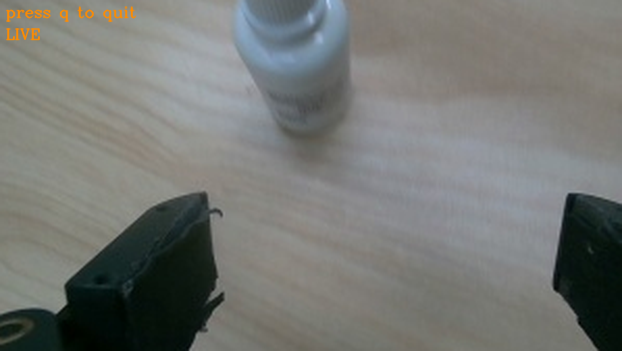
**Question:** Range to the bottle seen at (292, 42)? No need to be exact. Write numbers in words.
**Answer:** eleven centimetres

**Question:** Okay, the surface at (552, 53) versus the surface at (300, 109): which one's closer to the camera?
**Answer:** the surface at (300, 109)

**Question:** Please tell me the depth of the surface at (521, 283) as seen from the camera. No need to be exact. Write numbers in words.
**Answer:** fifteen centimetres

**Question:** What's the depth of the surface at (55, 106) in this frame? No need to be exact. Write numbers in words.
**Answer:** eighteen centimetres

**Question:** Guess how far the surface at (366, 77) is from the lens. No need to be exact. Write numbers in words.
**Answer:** seventeen centimetres

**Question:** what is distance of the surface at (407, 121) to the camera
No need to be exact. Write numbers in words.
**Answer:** sixteen centimetres

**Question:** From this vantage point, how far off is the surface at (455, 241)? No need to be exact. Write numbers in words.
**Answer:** fifteen centimetres

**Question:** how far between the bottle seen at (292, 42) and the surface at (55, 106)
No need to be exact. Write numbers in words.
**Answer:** eleven centimetres

